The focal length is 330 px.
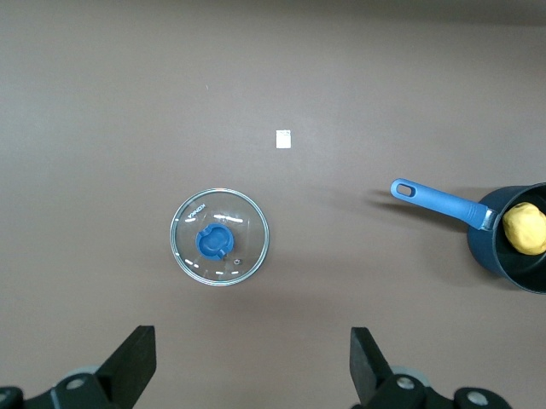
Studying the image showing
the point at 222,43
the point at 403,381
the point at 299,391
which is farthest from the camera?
the point at 299,391

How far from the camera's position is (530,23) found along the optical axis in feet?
1.808

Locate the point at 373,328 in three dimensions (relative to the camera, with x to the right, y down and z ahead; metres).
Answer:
(0.174, 0.215, 0.588)

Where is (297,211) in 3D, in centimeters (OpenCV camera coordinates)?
(3.8, 0.6, 57.7)

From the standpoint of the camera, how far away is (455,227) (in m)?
0.576

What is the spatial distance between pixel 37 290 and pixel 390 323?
63.7 cm

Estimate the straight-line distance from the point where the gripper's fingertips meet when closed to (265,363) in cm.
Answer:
48.5

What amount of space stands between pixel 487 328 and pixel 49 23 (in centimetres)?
93.3

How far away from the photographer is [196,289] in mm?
589

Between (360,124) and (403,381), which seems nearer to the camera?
(403,381)

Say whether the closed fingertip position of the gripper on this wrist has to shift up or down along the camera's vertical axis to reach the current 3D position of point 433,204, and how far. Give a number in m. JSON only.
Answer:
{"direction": "up", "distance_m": 0.068}

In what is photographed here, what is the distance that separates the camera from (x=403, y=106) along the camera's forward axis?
563mm

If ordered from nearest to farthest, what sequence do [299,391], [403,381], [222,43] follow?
[403,381]
[222,43]
[299,391]

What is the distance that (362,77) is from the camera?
0.561 meters

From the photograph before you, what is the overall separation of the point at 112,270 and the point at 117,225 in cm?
8.2

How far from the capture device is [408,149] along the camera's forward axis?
56.8 centimetres

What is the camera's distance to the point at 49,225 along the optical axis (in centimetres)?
58.5

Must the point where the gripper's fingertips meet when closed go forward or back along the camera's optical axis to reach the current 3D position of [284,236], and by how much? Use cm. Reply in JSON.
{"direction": "forward", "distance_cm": 41.6}

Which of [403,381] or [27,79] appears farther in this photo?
[27,79]

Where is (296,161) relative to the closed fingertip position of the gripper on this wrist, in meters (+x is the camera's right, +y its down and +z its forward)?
(0.046, -0.143, 0.407)

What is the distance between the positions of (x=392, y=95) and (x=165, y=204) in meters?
0.435

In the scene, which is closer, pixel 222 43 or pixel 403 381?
pixel 403 381

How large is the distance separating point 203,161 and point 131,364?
0.476m

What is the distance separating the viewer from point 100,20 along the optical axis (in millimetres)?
560

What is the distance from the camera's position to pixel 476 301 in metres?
0.583

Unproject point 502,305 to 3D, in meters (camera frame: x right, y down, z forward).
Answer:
(0.404, 0.173, 0.583)

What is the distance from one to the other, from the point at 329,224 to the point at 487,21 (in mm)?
432
